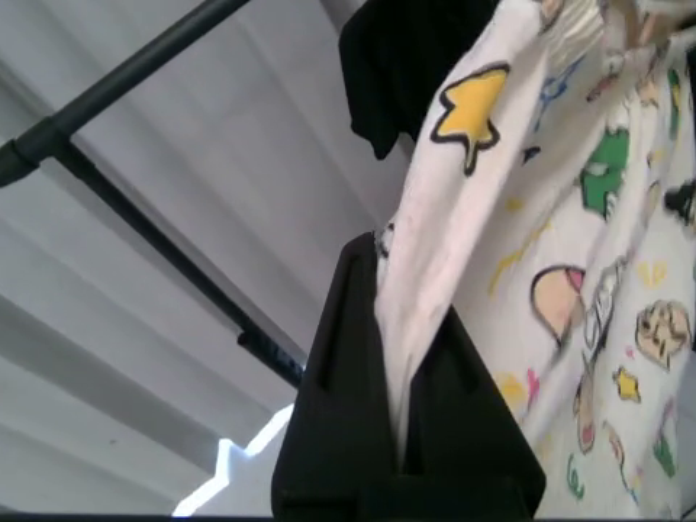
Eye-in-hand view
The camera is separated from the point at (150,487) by 48.9 inches.
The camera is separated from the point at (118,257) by 36.3 inches.
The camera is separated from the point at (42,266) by 34.2 inches.
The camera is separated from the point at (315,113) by 36.8 inches.
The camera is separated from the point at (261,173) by 37.2 inches.
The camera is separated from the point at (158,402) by 45.3 inches.
